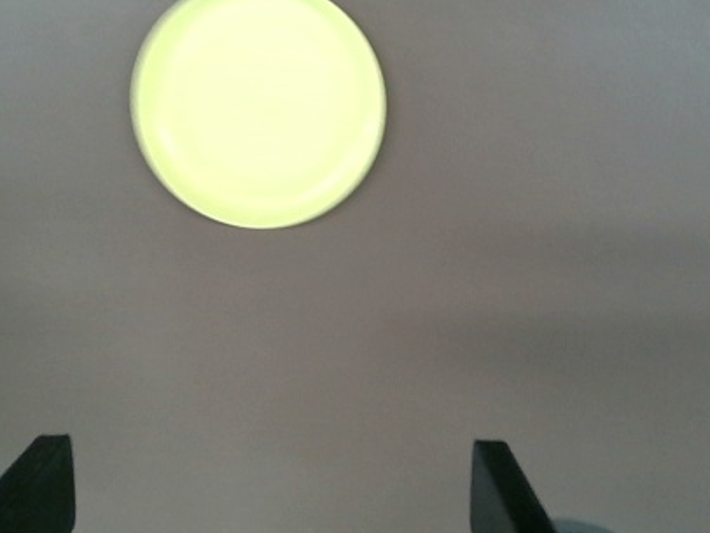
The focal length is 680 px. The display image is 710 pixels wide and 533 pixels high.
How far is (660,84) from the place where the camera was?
1.699 feet

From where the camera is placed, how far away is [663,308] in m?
0.568

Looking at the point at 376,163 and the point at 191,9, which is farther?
the point at 376,163

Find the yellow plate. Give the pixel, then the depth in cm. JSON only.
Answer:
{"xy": [259, 103], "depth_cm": 50.3}

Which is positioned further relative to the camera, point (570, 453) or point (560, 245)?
point (570, 453)

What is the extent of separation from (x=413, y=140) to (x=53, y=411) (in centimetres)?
37.8

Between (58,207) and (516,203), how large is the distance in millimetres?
364

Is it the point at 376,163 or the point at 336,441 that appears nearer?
the point at 376,163

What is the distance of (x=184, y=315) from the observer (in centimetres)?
55.4

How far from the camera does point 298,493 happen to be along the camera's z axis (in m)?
0.603

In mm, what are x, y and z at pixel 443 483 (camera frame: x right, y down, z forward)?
(76, 186, 605)

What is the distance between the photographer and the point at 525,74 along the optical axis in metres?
0.512

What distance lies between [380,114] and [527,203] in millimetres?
138

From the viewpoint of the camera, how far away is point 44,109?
1.652 feet

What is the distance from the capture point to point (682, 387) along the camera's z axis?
587mm

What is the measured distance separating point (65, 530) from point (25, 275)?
0.442 metres

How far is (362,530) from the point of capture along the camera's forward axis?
2.017 feet

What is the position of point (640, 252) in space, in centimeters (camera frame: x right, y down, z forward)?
(22.9, -1.2, 55.4)
